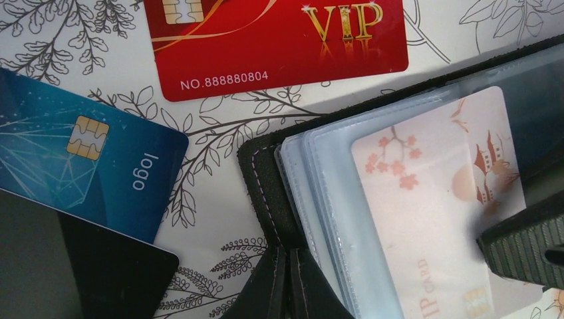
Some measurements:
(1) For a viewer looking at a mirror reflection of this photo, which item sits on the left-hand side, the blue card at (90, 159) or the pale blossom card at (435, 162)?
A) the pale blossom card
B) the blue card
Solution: A
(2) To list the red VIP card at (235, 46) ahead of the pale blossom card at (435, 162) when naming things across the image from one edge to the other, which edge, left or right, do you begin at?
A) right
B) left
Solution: B
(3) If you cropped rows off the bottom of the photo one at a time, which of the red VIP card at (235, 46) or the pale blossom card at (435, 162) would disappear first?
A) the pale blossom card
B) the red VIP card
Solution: A
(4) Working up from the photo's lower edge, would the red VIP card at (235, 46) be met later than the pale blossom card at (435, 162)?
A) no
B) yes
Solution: B
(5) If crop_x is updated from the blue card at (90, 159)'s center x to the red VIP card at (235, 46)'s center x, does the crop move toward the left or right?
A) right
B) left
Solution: A
